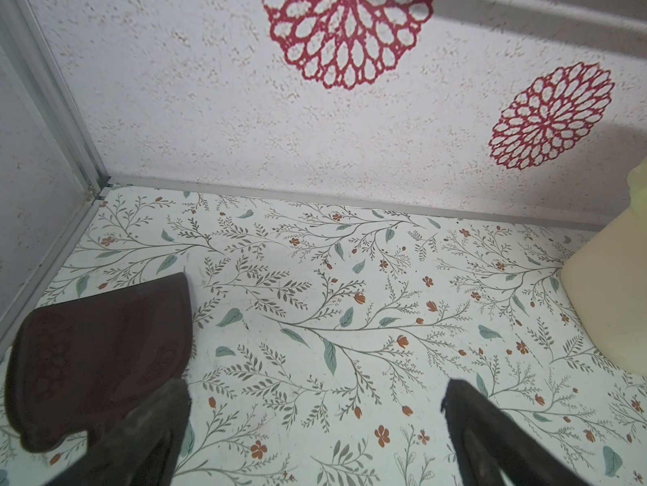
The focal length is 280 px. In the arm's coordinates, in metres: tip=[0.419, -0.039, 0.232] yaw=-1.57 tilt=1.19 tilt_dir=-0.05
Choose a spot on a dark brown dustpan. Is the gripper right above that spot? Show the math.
Dark brown dustpan: pixel (98, 349)
Going straight down, the gripper lands at: (281, 461)
Error right in the picture ≈ -0.201 m
Error up in the picture ≈ 0.088 m
Picture right, in the arm's axes = (cos(yaw), sin(yaw)) = (cos(-1.57), sin(-1.57)) = (0.001, -1.000)
Picture up, in the arm's axes = (-sin(yaw), cos(yaw)) = (1.000, 0.001)
Move = error right * picture right + error up * picture up = -0.201 * (0.001, -1.000) + 0.088 * (1.000, 0.001) = (0.088, 0.201) m
New position = tip + move = (0.419, -0.039) + (0.088, 0.201) = (0.507, 0.162) m
Distance to move = sqrt(0.088^2 + 0.201^2) = 0.219 m
Lined up (within 0.02 m)? 0.219 >= 0.02, so no
